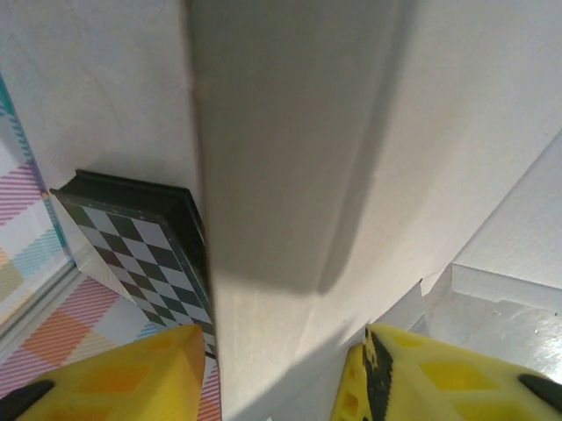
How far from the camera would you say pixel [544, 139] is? 19.0cm
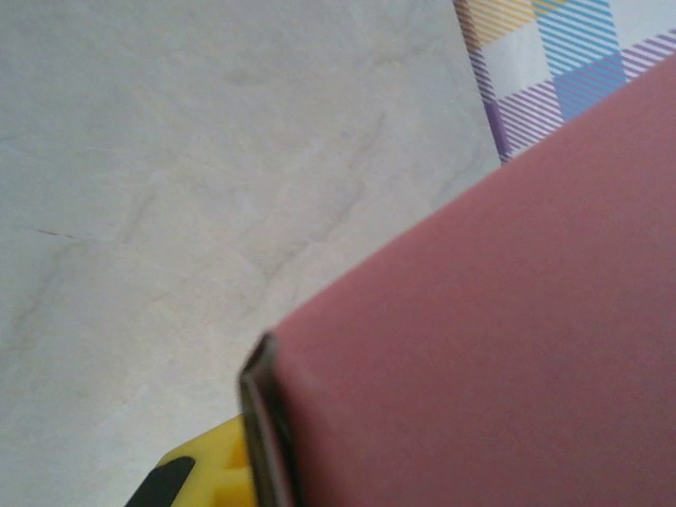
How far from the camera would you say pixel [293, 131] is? 37.9cm
